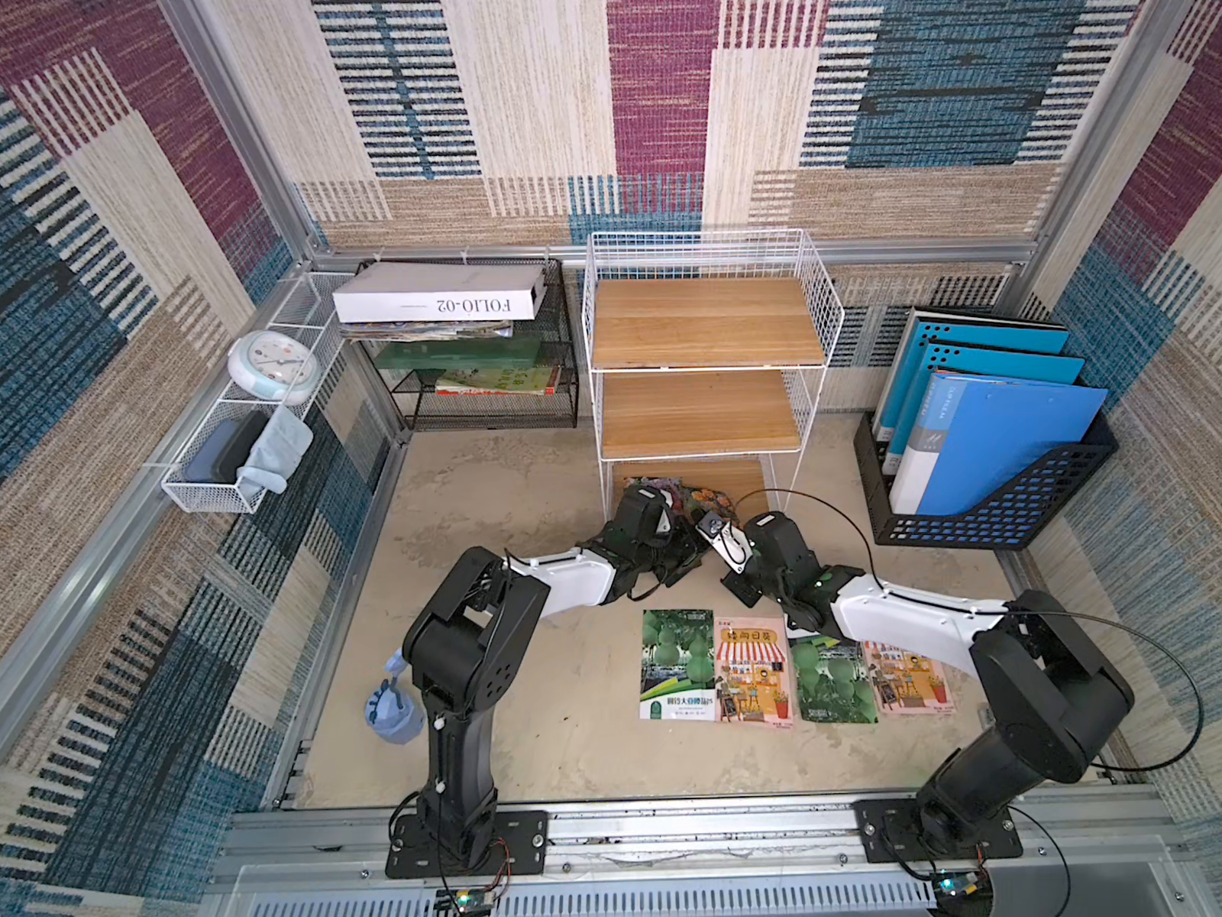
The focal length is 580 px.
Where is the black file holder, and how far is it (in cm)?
(1012, 512), 94.0 cm
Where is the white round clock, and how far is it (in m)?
(273, 365), 0.760 m
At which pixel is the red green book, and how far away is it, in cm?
(525, 380), 102.8 cm
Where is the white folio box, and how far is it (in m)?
(385, 290), 0.808 m
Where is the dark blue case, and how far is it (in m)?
(226, 446), 0.663 m
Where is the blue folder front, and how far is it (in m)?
(974, 438), 0.889 m
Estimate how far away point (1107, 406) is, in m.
0.85
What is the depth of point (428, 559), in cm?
102.2
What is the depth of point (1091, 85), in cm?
79.5
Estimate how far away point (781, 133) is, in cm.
83.0
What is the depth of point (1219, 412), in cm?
67.8
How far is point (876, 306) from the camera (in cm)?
107.3
